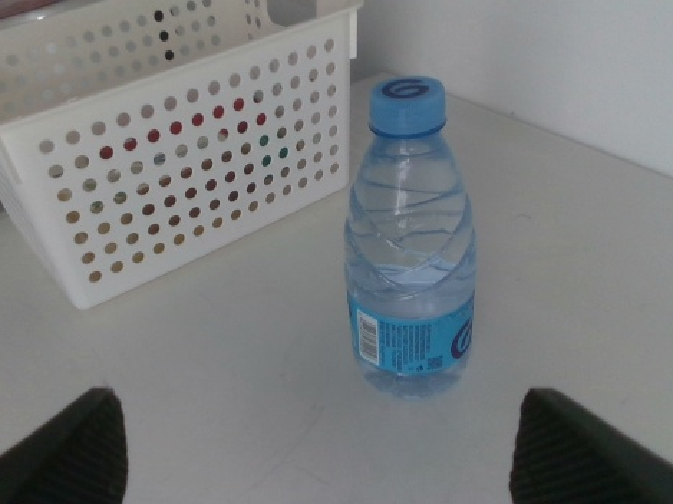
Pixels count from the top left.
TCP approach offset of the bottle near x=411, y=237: 16.4 cm
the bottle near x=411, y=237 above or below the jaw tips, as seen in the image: above
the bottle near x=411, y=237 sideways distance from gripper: right 4.6 cm
